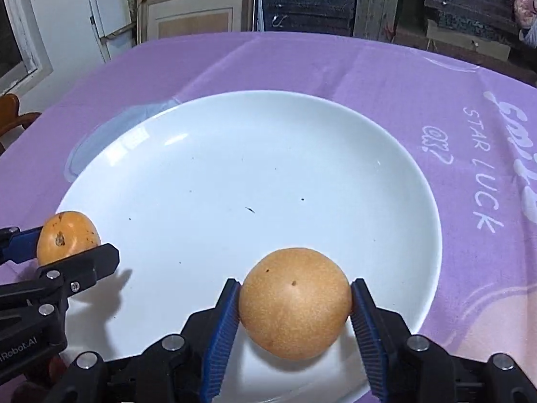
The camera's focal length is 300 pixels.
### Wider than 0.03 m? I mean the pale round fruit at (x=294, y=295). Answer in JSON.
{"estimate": true}

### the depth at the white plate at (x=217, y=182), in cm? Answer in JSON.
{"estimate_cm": 22.0}

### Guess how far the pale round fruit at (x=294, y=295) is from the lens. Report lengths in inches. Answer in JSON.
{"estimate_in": 4.0}

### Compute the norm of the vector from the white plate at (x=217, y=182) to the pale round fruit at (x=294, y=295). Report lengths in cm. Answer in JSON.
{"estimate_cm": 14.3}

